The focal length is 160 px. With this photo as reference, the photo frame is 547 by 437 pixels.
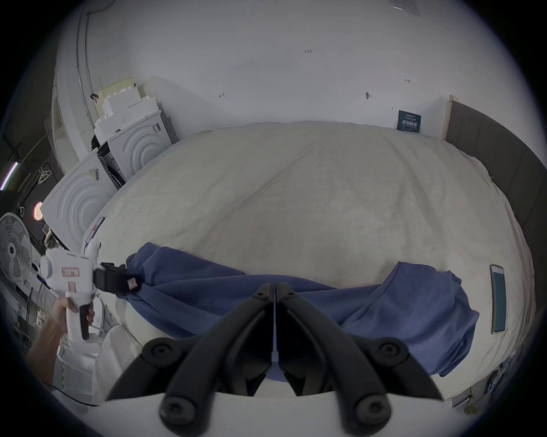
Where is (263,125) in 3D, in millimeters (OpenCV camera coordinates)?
(-59, -560, 871)

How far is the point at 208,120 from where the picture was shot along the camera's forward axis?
3.569 ft

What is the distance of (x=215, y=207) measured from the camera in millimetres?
372

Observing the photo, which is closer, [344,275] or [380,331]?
[380,331]

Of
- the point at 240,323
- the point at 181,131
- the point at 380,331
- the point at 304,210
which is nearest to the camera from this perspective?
the point at 240,323

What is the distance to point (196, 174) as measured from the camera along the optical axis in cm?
52.2

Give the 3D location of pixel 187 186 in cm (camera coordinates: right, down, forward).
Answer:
(-28.3, -10.6, 47.7)

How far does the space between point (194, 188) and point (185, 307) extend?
36.3 centimetres

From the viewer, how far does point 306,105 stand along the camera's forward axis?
853 mm

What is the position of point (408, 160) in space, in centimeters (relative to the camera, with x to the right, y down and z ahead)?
(45.7, -19.9, 39.8)

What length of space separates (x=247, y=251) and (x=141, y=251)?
26.8cm

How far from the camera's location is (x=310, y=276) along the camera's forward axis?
0.228 meters

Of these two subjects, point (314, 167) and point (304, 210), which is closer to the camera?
point (304, 210)

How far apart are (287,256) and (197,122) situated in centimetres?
140.2

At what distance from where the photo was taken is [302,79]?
0.732 m

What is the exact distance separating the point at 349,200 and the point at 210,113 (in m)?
1.257

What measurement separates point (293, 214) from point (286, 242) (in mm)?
68

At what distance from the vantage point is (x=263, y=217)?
325mm

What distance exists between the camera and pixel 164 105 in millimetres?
1027

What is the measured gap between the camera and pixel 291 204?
33.8cm

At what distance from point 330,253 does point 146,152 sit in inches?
56.75

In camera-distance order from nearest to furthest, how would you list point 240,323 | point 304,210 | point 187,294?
point 240,323, point 187,294, point 304,210

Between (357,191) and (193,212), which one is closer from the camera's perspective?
(357,191)
